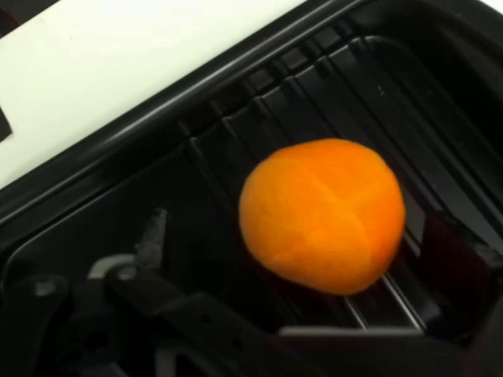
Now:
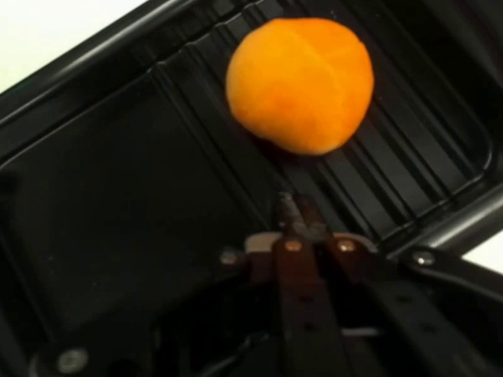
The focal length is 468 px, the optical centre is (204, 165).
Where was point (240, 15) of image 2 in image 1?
[279, 88]
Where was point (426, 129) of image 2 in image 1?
[487, 220]
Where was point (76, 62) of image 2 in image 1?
[105, 141]
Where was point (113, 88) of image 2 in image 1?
[142, 165]
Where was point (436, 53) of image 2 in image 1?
[496, 136]
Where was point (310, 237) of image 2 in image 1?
on the gripper
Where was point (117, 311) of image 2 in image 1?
on the gripper
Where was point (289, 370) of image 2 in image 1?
on the gripper
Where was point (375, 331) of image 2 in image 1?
on the gripper
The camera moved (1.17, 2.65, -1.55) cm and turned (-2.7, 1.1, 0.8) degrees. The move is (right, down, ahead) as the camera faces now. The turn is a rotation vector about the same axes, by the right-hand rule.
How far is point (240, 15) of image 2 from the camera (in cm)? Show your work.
In image 1: (279, 88)
Lens distortion: small
With the camera's turn undone = (279, 88) rotated by (2.7, -1.1, -0.8) degrees = (269, 64)
Parallax in y = 64 - 15 = 49 px
Pixels from centre = 64 - 165 = -101 px
Depth = (focal length * move down - pixels from centre * move ahead) / parallax = (468 * 2.65 - (-101) * (-1.55)) / 49 = (1240.2 - 156.55) / 49 = 1083.65 / 49 = 22.1 cm
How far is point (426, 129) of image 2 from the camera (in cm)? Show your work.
In image 1: (487, 220)
Lens distortion: small
With the camera's turn undone = (487, 220) rotated by (2.7, -1.1, -0.8) degrees = (474, 193)
Parallax in y = 193 - 129 = 64 px
Pixels from centre = 193 - 165 = 28 px
Depth = (focal length * move down - pixels from centre * move ahead) / parallax = (468 * 2.65 - 28 * (-1.55)) / 64 = (1240.2 - (-43.4)) / 64 = 1283.6 / 64 = 20.1 cm
